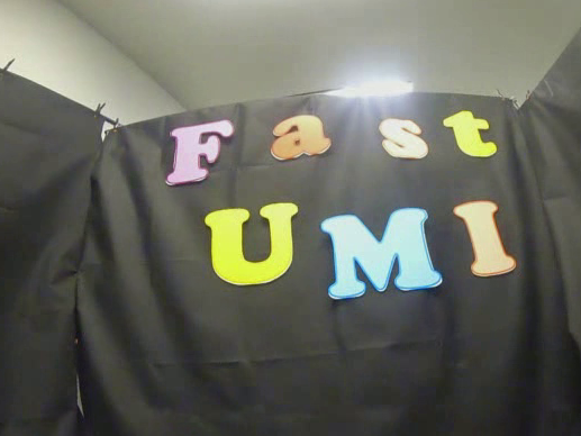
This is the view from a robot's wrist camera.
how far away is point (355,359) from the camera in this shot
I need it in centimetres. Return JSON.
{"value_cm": 105.4}

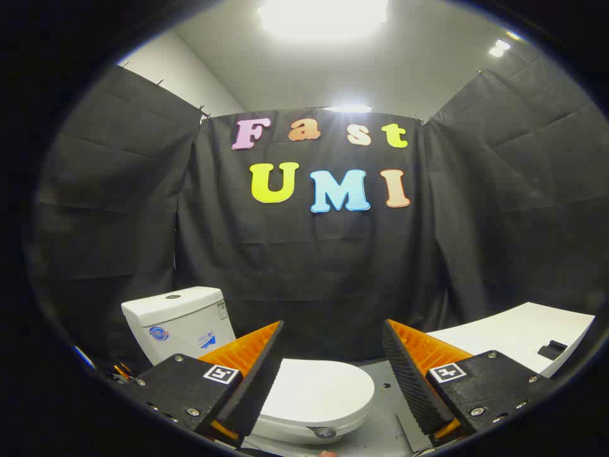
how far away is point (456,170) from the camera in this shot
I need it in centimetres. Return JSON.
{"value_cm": 93.6}

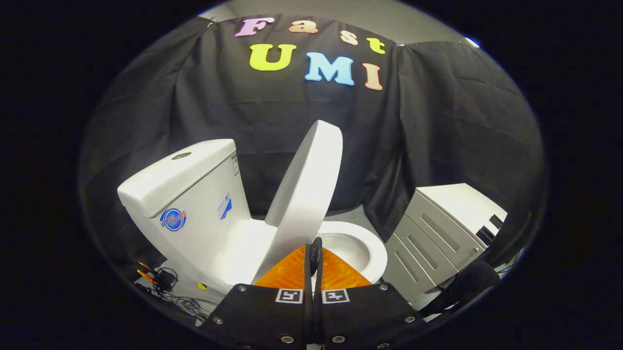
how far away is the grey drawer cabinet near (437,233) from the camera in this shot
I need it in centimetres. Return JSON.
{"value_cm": 38.5}

